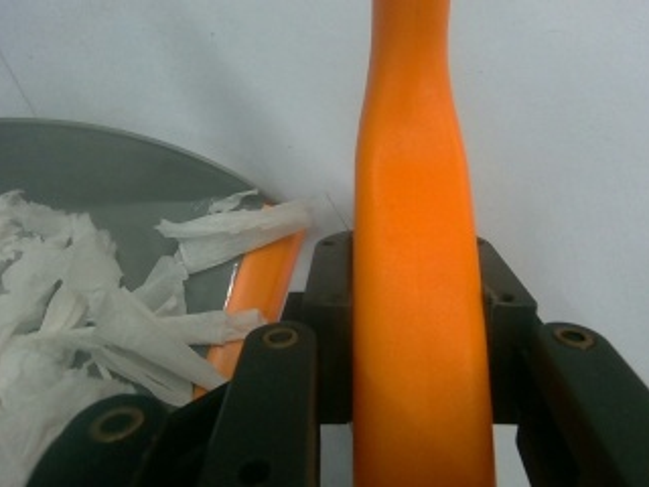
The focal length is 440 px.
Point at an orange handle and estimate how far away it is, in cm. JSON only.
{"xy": [422, 431], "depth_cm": 6.9}
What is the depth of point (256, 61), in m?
0.197
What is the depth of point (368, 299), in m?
0.078
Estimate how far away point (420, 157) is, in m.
0.086
